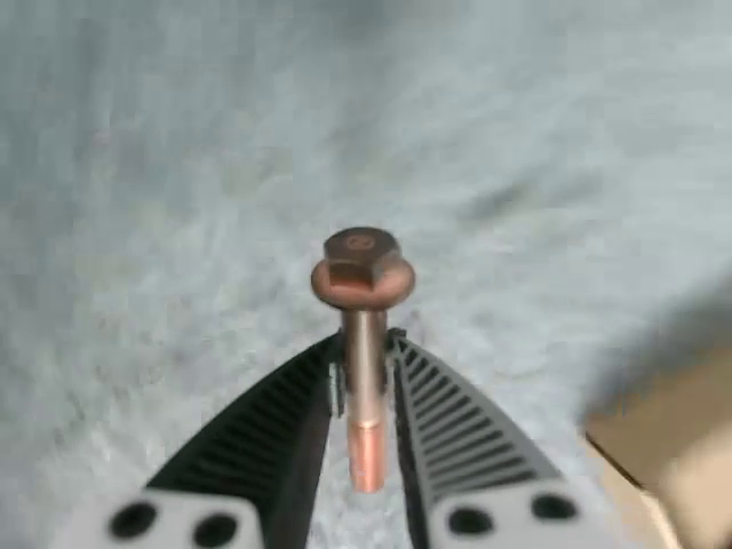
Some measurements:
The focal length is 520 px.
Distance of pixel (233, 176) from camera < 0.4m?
yes
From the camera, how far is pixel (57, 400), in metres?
It's about 0.216m away.
